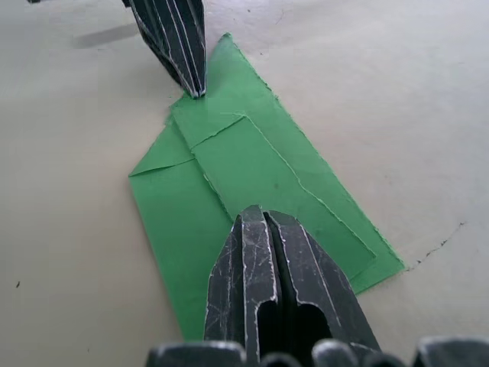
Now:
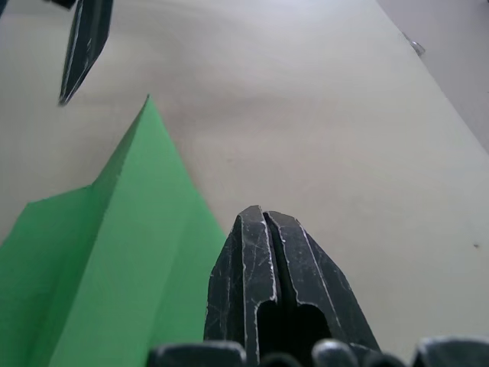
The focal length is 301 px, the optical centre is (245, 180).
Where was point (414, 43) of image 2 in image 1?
out of view
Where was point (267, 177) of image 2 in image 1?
[318, 63]
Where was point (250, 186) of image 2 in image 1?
[303, 77]
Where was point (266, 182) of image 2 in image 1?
[320, 67]
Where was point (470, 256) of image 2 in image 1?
out of view
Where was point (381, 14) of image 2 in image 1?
out of view
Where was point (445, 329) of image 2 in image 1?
out of view
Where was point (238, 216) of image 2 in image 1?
on the gripper
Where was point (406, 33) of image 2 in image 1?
out of view
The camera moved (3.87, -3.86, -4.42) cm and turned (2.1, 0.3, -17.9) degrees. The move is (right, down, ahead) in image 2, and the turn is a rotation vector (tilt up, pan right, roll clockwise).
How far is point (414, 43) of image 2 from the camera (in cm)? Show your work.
Match in image 1: out of view, so can't triangulate
Depth ≈ 34.7 cm
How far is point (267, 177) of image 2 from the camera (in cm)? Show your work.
Match in image 1: (318, 63)
Lens distortion: small
With the camera's turn undone = (318, 63) rotated by (-2.1, -0.3, 17.9) degrees = (346, 103)
Disparity in x = 346 - 267 = 79 px
Pixels from centre = 346 - 245 = 101 px
Depth = (focal length · move right - pixels from centre · move ahead) / disparity = (301 · 3.87 - 101 · (-4.42)) / 79 = (1164.87 - (-446.42)) / 79 = 1611.29 / 79 = 20.4 cm
